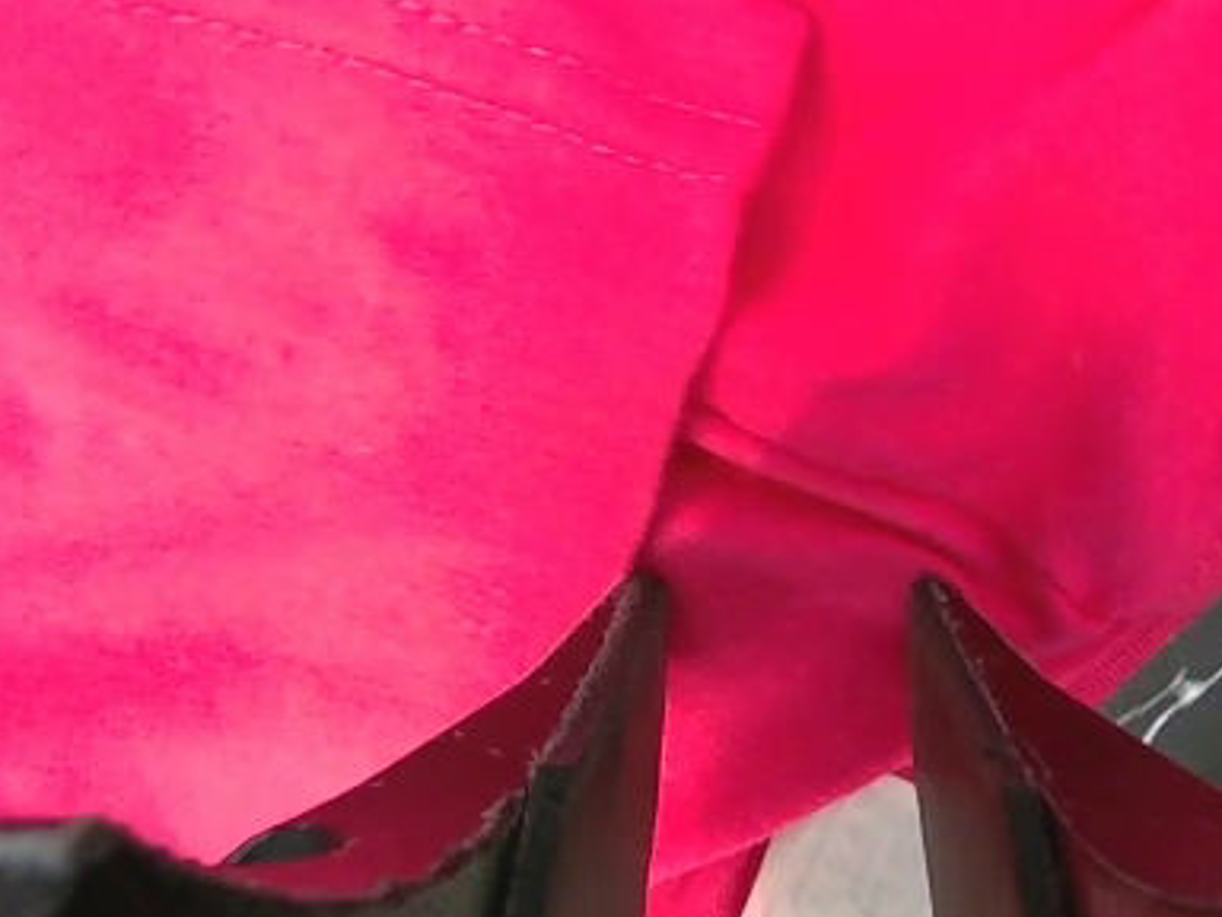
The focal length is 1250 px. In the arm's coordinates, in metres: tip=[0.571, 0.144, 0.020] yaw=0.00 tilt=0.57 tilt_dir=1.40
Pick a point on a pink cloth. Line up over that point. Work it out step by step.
Pink cloth: pixel (408, 144)
Where the gripper would land: (783, 605)
Gap right in the picture ≈ -0.038 m
Gap up in the picture ≈ 0.055 m
Picture right, in the arm's axes = (cos(yaw), sin(yaw)) = (cos(0.00), sin(0.00)) = (1.000, 0.000)
Picture up, in the arm's axes = (-sin(yaw), cos(yaw)) = (0.000, 1.000)
Move = gap right × picture right + gap up × picture up = -0.038 × (1.000, 0.000) + 0.055 × (0.000, 1.000) = (-0.038, 0.055) m
Goal = tip + move = (0.571, 0.144) + (-0.038, 0.055) = (0.533, 0.199) m
Length of the move = √((-0.038)² + 0.055²) = 0.067 m
Already lined up (within 0.02 m)? 0.067 ≥ 0.02, so no
